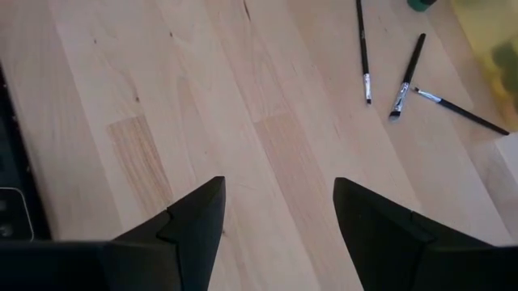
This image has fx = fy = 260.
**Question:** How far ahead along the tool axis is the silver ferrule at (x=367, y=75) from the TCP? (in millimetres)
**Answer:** 216mm

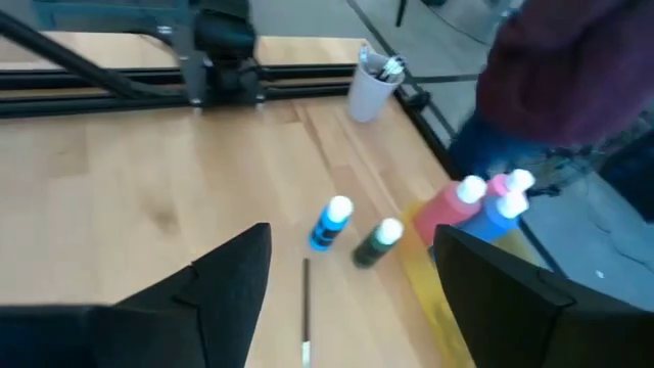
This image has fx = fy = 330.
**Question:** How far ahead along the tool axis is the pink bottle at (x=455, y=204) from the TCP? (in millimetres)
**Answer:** 273mm

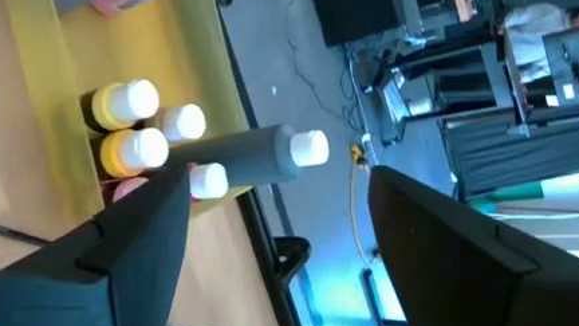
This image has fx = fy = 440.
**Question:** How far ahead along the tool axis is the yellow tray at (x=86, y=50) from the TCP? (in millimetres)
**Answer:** 285mm

